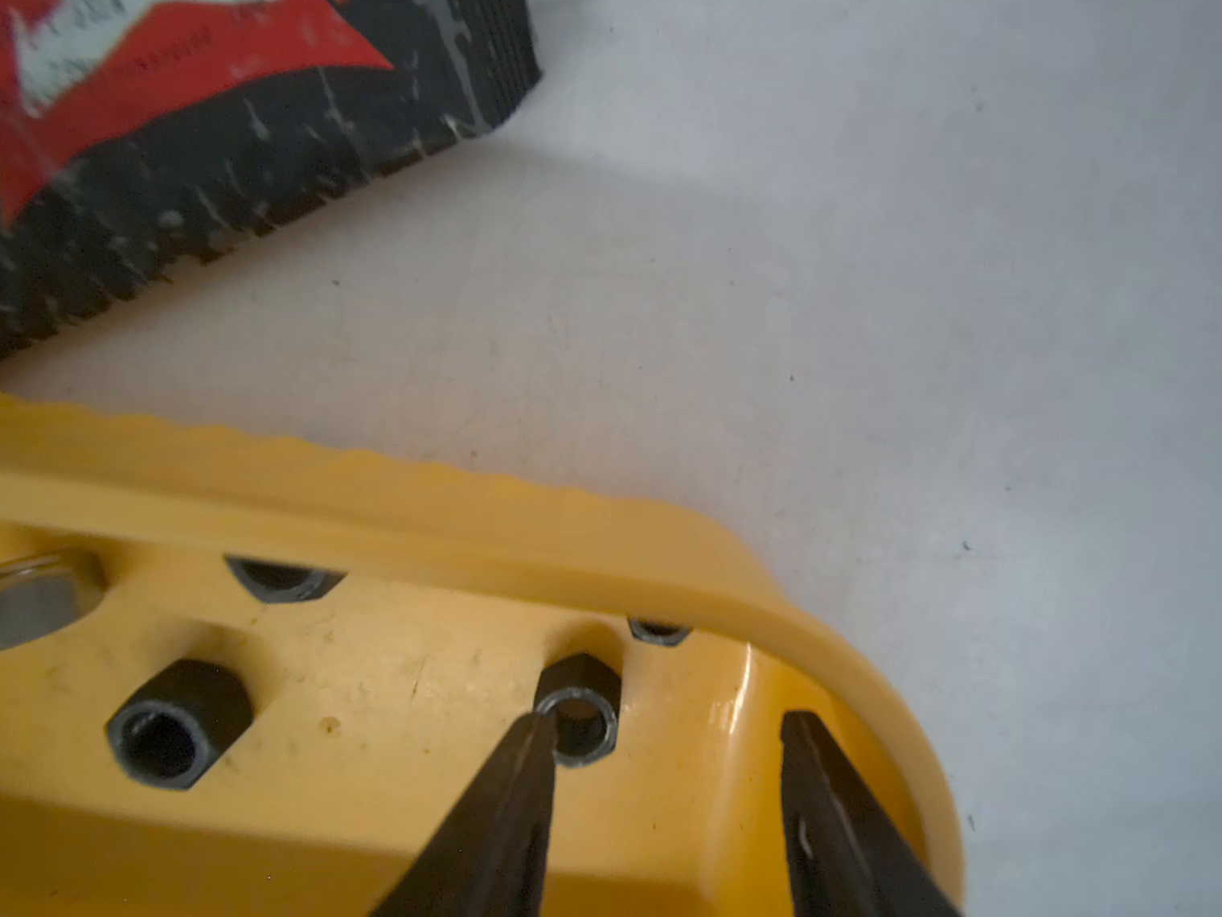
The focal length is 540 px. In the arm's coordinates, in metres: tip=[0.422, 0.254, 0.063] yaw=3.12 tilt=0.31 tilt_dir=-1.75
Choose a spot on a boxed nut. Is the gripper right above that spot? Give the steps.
Boxed nut: pixel (581, 717)
Where the gripper would land: (664, 636)
Gap right in the picture ≈ -0.020 m
Gap up in the picture ≈ -0.020 m
Picture right, in the arm's axes = (cos(yaw), sin(yaw)) = (cos(3.12), sin(3.12)) = (-1.000, 0.022)
Picture up, in the arm's axes = (-sin(yaw), cos(yaw)) = (-0.022, -1.000)
Move = gap right × picture right + gap up × picture up = -0.020 × (-1.000, 0.022) + (-0.020) × (-0.022, -1.000) = (0.020, 0.020) m
Target = tip + move = (0.422, 0.254) + (0.020, 0.020) = (0.442, 0.274) m
Length of the move = √(0.020² + 0.020²) = 0.028 m
Lined up (within 0.02 m)? 0.028 ≥ 0.02, so no
